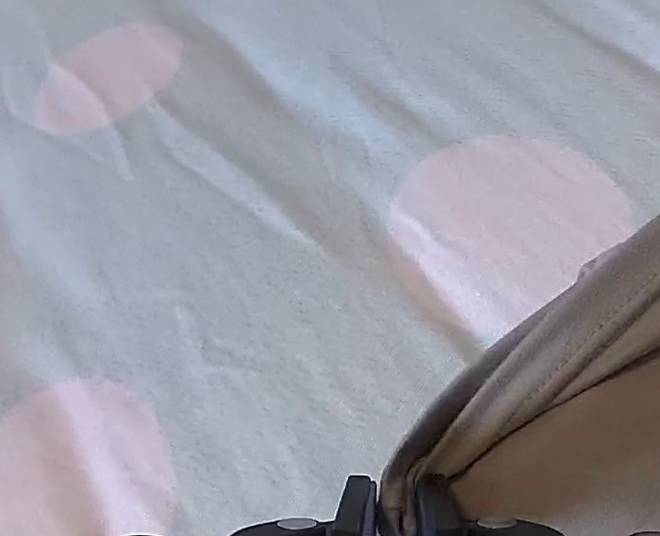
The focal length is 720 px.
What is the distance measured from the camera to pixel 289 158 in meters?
0.234

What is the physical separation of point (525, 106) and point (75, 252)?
6.25 inches

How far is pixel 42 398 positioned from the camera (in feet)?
0.681

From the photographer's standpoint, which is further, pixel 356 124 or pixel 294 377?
pixel 356 124

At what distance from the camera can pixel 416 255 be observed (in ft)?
0.660

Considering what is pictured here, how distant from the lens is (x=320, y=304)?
20.0 cm

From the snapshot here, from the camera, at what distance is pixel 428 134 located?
22.5cm

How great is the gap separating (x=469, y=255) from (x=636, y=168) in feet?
0.192

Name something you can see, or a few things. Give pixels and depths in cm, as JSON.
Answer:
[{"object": "spotted bed", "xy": [205, 64], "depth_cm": 27.6}, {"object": "pink-dotted bedsheet", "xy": [205, 112], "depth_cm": 25.9}]

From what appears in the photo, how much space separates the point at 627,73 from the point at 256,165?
0.129 meters

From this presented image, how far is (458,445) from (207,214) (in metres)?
0.123

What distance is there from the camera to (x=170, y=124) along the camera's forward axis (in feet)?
0.853

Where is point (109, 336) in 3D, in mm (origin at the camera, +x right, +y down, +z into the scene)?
(-69, 20, 213)

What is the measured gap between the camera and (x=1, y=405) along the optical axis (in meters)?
0.211

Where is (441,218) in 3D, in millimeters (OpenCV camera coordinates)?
(32, -15, 206)

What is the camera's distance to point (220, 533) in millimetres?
170

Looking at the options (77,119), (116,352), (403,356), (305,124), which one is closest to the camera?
(403,356)

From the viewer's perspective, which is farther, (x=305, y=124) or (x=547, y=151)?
(x=305, y=124)
